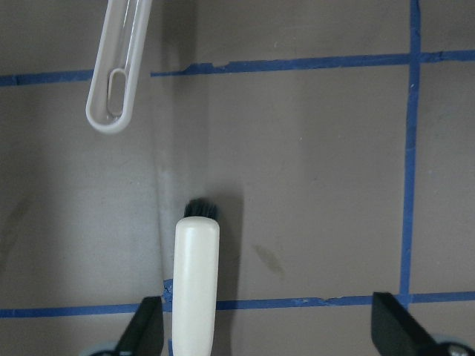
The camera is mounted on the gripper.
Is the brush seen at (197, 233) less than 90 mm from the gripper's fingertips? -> no
